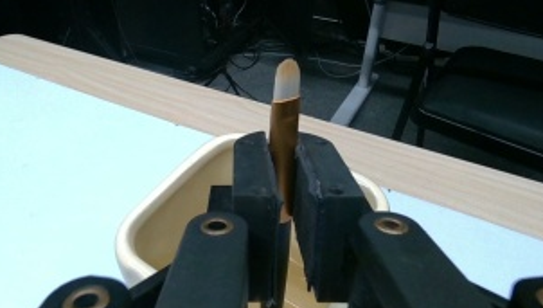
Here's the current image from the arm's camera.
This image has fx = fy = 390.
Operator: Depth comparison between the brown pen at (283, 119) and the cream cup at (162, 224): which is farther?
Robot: The cream cup.
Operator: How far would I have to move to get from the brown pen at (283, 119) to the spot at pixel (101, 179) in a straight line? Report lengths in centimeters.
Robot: 25.5 centimeters.
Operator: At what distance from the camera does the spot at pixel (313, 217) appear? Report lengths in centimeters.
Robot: 8.0 centimeters.
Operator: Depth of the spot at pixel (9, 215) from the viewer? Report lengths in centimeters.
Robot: 27.5 centimeters.
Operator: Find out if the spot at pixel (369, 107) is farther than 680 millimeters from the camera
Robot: Yes.
